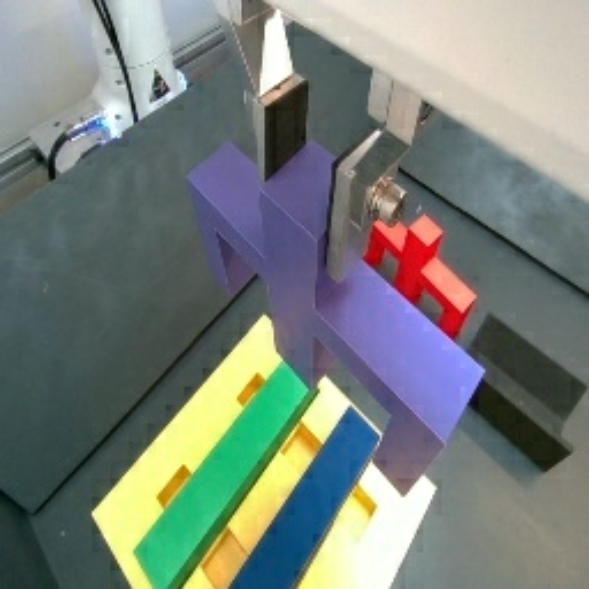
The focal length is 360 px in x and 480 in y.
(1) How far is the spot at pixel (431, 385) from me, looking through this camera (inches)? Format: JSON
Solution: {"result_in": 5.8}
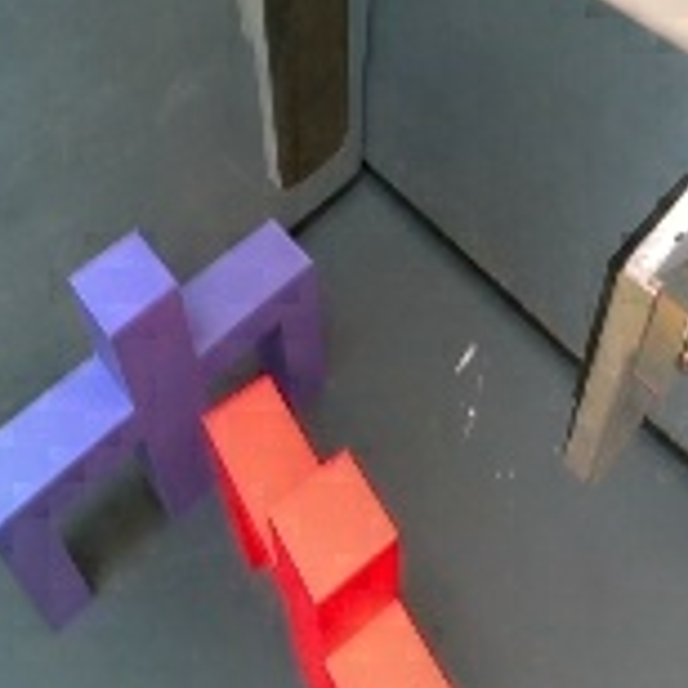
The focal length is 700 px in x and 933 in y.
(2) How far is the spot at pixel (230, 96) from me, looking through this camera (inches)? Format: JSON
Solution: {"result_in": 16.1}
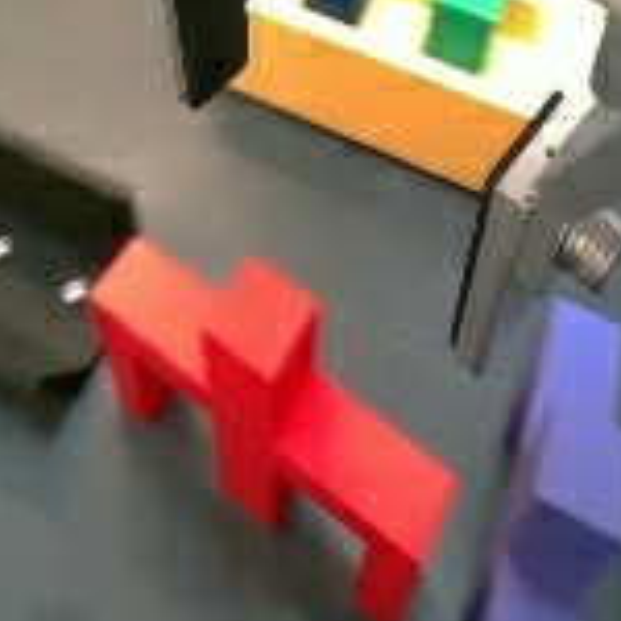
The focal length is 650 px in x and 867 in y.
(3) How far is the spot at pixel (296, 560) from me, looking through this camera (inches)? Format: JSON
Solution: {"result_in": 11.5}
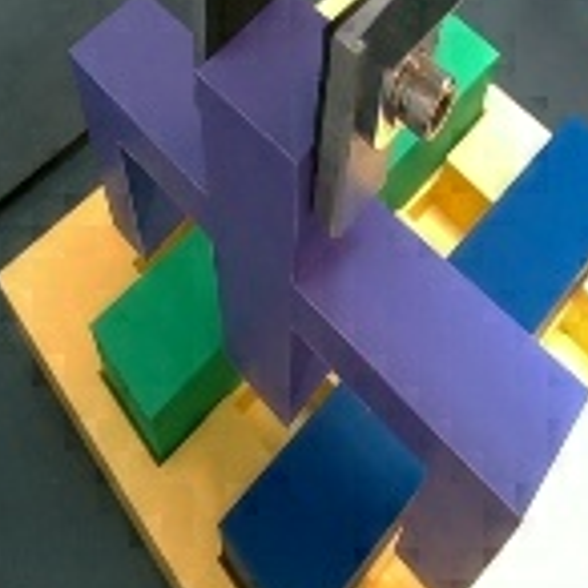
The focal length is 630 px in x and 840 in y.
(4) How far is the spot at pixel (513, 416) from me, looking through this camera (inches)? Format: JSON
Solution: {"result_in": 5.5}
